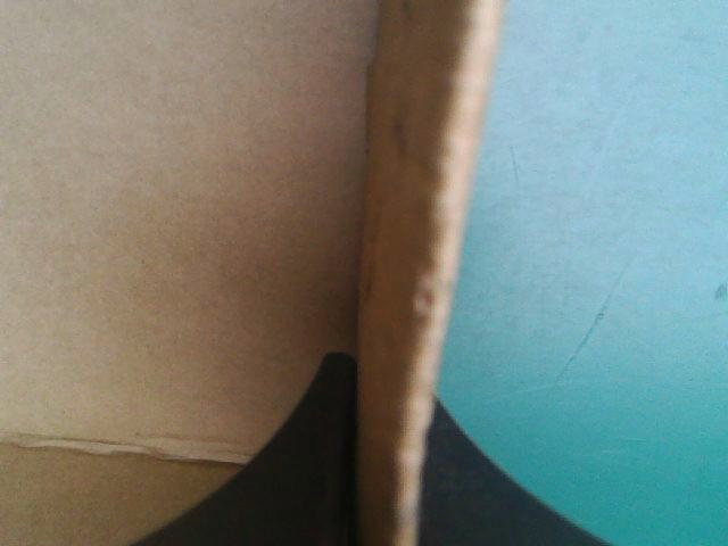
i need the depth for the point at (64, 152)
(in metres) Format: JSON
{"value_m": 0.152}
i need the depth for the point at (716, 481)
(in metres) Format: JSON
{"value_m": 0.192}
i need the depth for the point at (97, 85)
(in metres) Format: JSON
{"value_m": 0.148}
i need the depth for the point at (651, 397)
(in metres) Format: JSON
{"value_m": 0.182}
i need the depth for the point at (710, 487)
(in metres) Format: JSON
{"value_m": 0.192}
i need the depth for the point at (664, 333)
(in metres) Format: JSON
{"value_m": 0.177}
